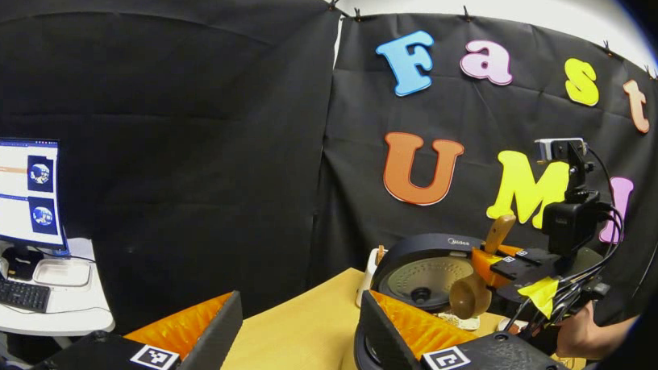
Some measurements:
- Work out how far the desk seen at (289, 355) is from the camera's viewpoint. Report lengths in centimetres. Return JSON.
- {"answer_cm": 41}
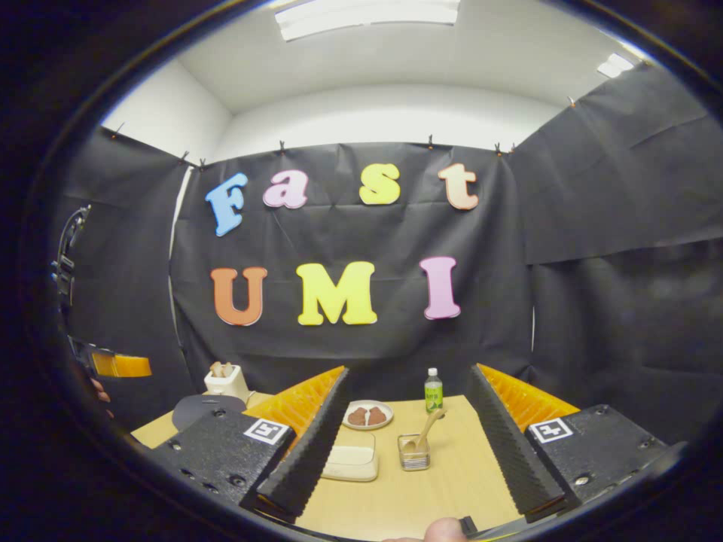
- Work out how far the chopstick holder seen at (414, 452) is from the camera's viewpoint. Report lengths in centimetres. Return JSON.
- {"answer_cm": 42}
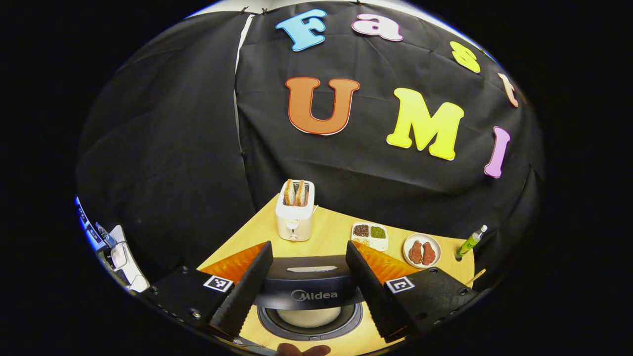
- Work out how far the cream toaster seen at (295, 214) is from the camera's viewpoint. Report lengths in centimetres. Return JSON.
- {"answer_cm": 43}
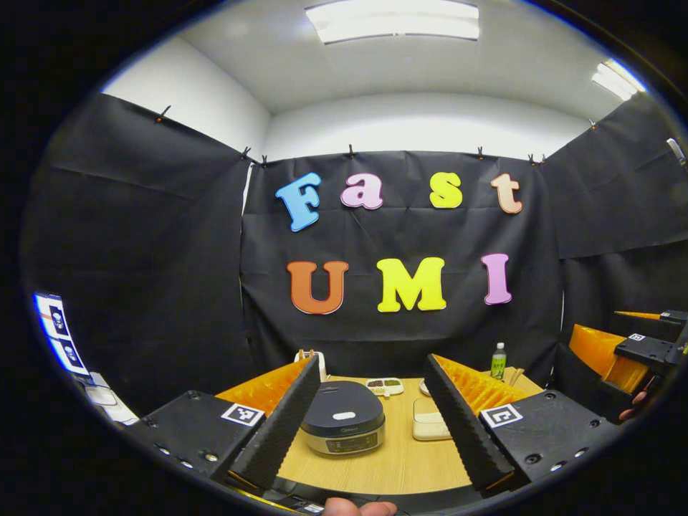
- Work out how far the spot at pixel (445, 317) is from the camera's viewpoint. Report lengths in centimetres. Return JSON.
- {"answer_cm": 97}
